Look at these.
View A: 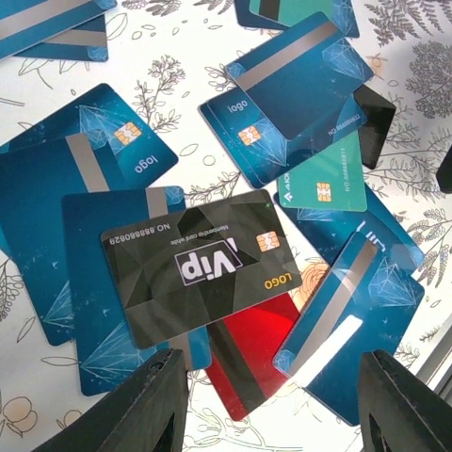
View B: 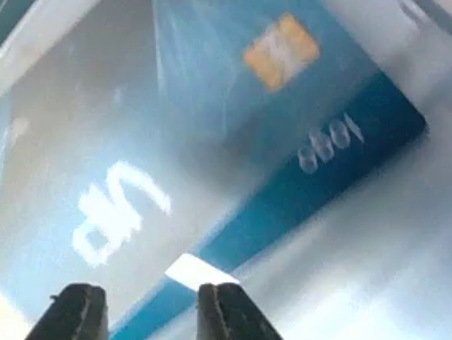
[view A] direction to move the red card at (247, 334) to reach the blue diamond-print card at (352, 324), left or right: right
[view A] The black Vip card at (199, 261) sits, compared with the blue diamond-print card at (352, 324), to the left in the photo.
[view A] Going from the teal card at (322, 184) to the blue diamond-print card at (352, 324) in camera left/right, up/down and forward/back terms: 0.5 inches right, 2.9 inches down and 0.7 inches back.
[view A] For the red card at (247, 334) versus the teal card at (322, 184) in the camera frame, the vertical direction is down.
